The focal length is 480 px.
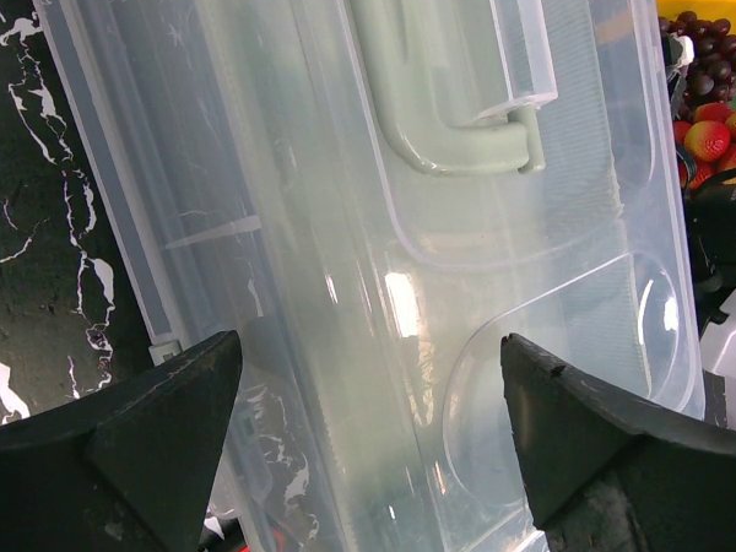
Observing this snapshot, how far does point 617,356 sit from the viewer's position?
0.744 ft

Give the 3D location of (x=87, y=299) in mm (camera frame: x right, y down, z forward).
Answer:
(-162, 14, 275)

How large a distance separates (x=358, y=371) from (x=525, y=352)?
0.047 metres

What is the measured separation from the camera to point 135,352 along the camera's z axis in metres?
0.289

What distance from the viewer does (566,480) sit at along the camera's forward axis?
0.097 metres

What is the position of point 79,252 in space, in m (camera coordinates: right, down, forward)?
(-0.165, -0.014, 0.273)

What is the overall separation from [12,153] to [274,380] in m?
0.224

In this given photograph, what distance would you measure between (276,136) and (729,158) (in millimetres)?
514

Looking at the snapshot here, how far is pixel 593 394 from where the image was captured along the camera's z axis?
93 mm

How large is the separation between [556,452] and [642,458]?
34mm

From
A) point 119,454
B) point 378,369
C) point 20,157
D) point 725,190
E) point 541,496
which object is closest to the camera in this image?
point 119,454

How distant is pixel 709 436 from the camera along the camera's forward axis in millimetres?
71

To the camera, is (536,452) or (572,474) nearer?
(572,474)

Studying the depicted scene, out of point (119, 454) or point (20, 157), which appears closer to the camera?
point (119, 454)

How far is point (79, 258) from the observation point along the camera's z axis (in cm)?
27.3

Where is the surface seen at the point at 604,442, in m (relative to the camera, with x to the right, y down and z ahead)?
(0.041, 0.029, 0.081)

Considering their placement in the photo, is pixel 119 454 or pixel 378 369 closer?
pixel 119 454

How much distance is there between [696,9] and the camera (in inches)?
21.09

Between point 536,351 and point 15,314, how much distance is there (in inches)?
10.66

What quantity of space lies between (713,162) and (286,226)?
1.696 ft

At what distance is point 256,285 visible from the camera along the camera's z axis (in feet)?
0.431

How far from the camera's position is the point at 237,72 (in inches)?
4.66

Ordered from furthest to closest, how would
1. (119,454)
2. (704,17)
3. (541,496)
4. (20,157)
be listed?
(704,17), (20,157), (541,496), (119,454)
